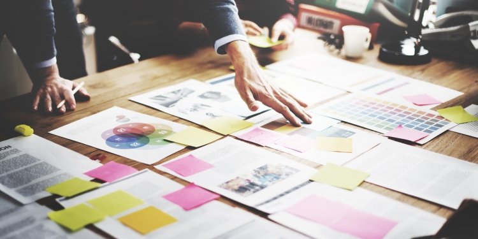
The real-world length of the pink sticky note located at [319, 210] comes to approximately 94 mm.
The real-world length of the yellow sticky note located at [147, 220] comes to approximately 82 mm.
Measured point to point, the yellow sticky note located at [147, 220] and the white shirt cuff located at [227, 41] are 466 mm apart.
